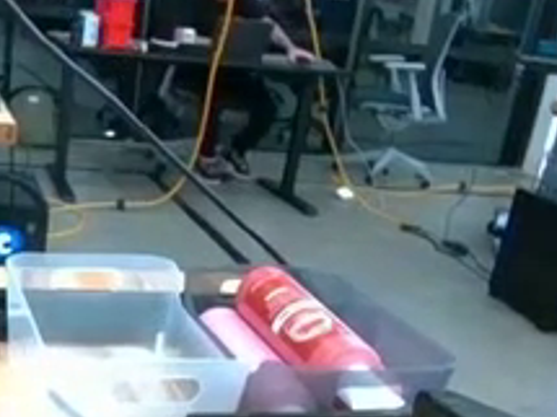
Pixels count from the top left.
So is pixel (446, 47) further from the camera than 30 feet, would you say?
no
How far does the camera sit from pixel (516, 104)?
~18.7 feet
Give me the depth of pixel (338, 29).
~16.1 feet
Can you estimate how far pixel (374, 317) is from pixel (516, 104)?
~17.3 feet
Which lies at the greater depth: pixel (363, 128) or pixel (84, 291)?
pixel (363, 128)
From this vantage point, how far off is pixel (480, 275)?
~14.2 feet
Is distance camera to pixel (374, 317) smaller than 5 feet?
yes
